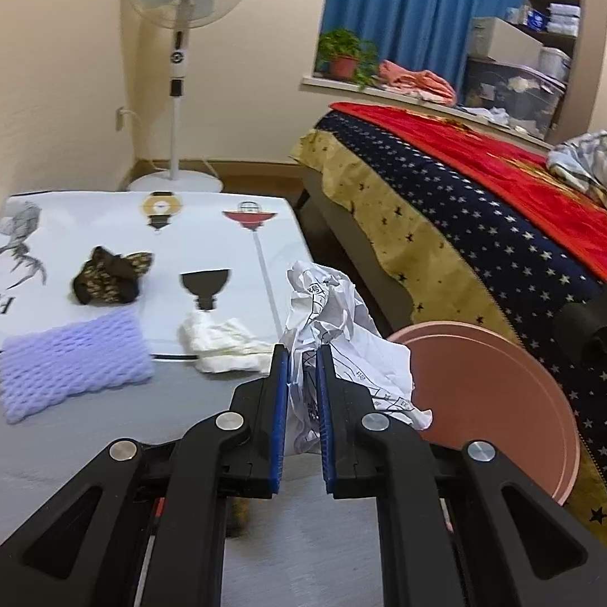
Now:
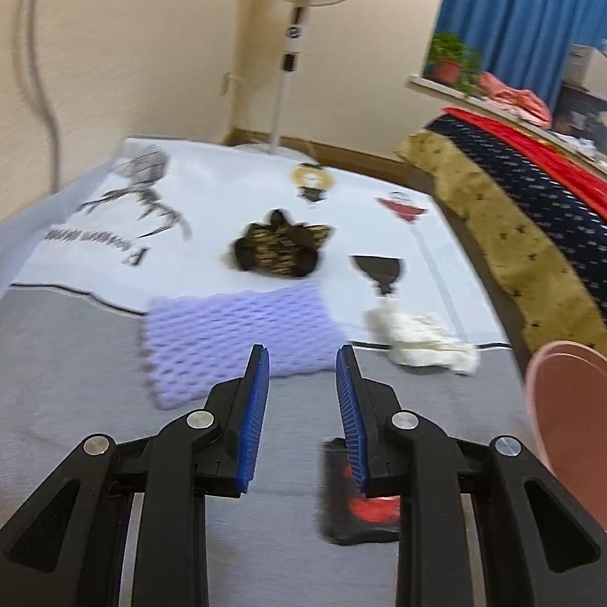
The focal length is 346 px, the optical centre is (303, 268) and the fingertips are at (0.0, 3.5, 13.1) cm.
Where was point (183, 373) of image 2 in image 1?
[19, 395]
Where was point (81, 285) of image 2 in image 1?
out of view
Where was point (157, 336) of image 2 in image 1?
[6, 368]
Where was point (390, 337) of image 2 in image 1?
[191, 348]
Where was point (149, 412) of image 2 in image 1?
[5, 427]
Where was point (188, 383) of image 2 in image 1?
[21, 401]
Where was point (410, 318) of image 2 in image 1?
[209, 327]
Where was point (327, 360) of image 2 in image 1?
[126, 374]
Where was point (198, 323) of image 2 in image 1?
[35, 354]
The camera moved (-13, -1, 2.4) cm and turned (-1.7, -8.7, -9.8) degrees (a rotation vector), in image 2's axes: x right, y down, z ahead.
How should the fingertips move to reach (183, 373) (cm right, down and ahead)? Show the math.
In image 1: (19, 395)
Lens distortion: too large to triangulate
Depth ≈ 20.3 cm
Right of the camera ≈ -7.6 cm
Down from the camera ≈ 6.7 cm
From the fingertips = (right, down, depth) - fingertips = (-7.6, 6.7, 20.3) - (0.0, 3.5, 13.1) = (-7.6, 3.2, 7.2) cm
Between the fingers? no
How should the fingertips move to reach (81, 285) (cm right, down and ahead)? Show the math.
In image 1: out of view, so can't triangulate
Depth ≈ 24.9 cm
Right of the camera ≈ -18.7 cm
Down from the camera ≈ 1.4 cm
From the fingertips = (right, down, depth) - fingertips = (-18.7, 1.4, 24.9) - (0.0, 3.5, 13.1) = (-18.7, -2.1, 11.8) cm
Between the fingers? no
